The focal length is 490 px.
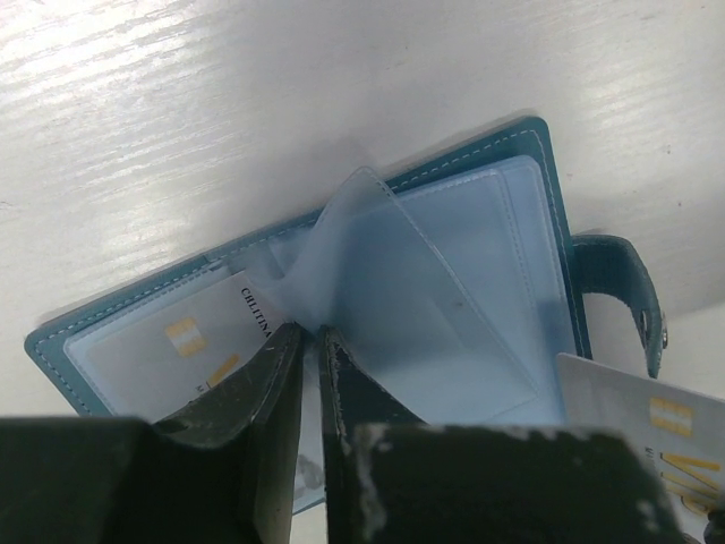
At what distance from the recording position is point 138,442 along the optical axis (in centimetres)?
3.4

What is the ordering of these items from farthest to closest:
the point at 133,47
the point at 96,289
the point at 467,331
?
the point at 467,331
the point at 96,289
the point at 133,47

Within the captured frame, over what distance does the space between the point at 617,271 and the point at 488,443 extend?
13.6 centimetres

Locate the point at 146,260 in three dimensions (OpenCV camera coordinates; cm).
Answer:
(-6.1, -0.3, 13.4)

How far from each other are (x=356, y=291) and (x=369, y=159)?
38 millimetres

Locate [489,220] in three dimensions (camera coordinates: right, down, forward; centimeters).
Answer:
(3.6, -1.5, 14.3)

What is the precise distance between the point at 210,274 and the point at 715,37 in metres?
0.152

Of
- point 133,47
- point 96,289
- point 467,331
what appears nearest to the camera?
point 133,47

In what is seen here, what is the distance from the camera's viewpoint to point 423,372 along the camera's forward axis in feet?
0.517

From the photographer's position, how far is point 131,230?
5.14 inches

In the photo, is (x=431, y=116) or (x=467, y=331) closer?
(x=431, y=116)

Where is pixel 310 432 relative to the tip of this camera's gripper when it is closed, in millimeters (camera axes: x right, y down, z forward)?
(-1, 32, 3)

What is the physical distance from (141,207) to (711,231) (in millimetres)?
176

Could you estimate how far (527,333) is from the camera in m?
0.160

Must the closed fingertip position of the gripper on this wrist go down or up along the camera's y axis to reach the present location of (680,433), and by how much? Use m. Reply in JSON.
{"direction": "down", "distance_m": 0.020}

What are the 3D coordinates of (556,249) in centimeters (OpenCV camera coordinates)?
(5.8, -0.7, 15.2)

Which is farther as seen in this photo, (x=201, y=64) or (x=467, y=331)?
(x=467, y=331)

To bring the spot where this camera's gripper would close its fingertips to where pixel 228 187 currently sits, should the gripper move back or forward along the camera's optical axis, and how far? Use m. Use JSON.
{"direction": "back", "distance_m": 0.018}

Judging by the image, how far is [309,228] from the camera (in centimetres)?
13.6

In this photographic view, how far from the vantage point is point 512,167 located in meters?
0.140

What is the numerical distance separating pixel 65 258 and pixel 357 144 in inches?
3.41

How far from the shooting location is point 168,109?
0.120 meters

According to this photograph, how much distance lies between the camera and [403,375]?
0.514 feet

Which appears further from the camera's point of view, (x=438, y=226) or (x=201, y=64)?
(x=438, y=226)

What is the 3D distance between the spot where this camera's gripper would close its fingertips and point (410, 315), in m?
0.030

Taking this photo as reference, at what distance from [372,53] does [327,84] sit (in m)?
0.013

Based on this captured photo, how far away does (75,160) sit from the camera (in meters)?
0.120
